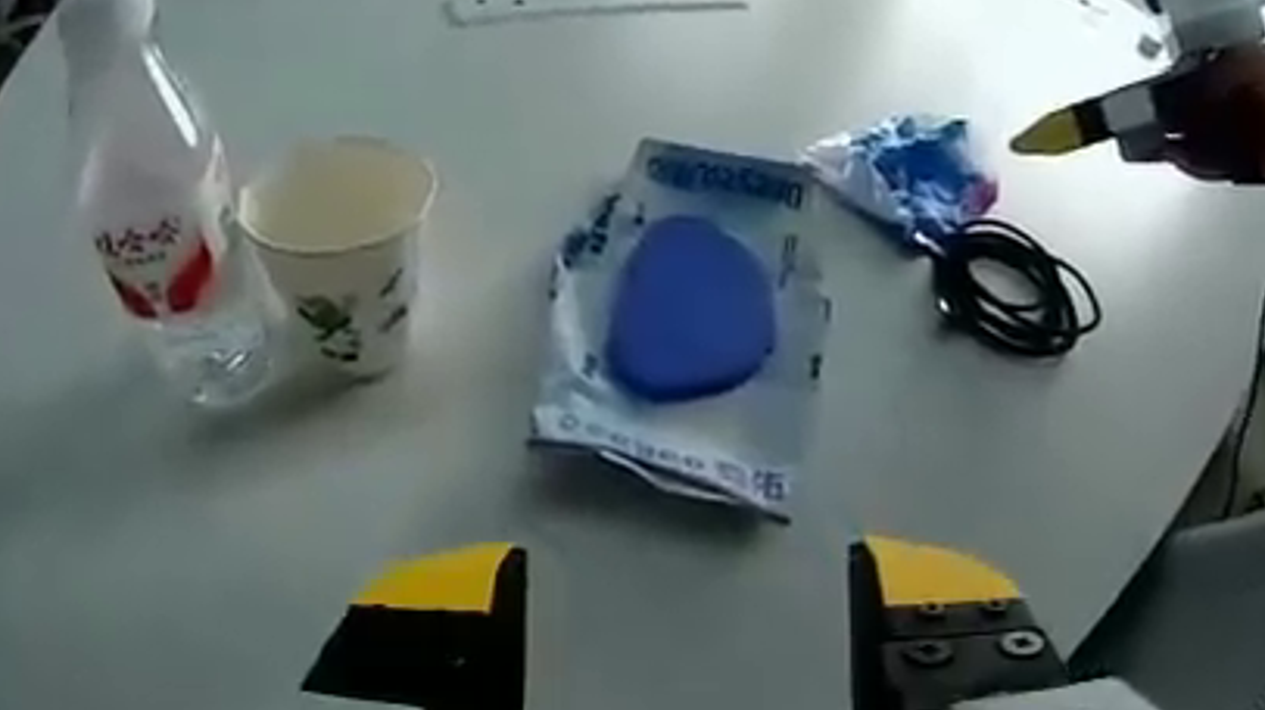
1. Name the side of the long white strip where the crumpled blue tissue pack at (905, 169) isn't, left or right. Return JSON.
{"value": "left"}
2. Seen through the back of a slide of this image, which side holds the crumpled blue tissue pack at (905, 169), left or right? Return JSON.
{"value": "left"}
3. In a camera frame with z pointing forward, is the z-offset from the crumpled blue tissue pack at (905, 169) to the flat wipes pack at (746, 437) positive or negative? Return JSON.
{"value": "negative"}
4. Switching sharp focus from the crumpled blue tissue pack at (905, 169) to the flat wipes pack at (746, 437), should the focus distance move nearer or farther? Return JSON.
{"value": "nearer"}
